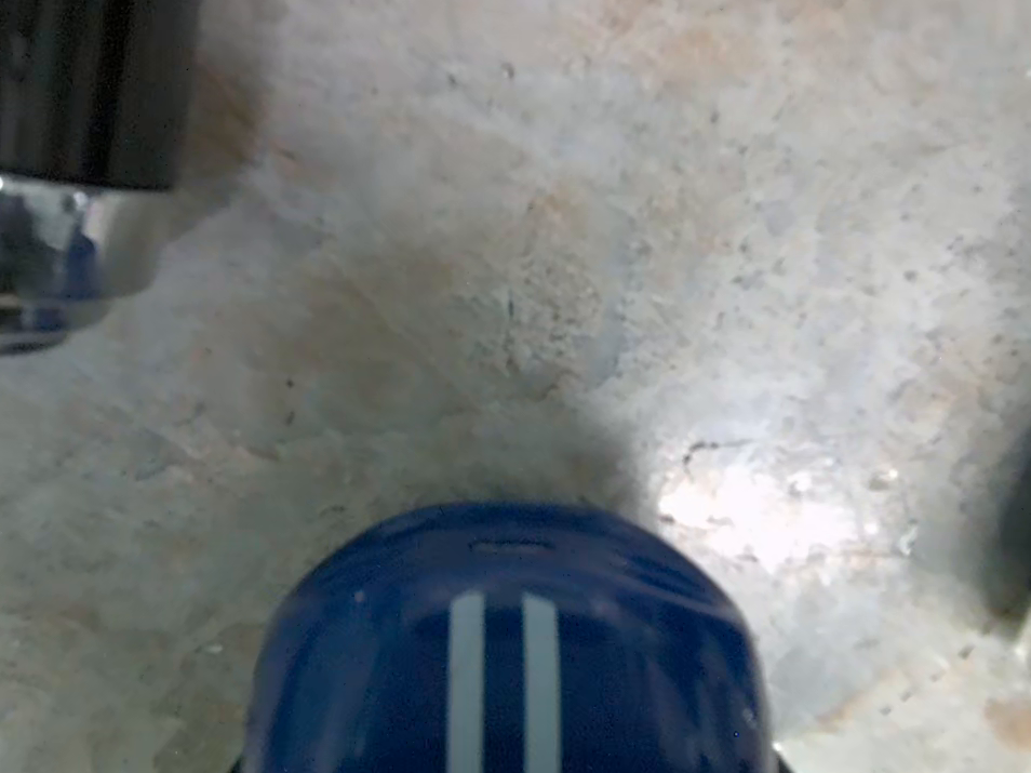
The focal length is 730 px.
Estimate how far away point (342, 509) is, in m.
0.094
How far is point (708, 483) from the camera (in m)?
0.097
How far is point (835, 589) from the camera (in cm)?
10.3
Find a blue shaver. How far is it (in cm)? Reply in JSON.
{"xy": [509, 655], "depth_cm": 6.8}
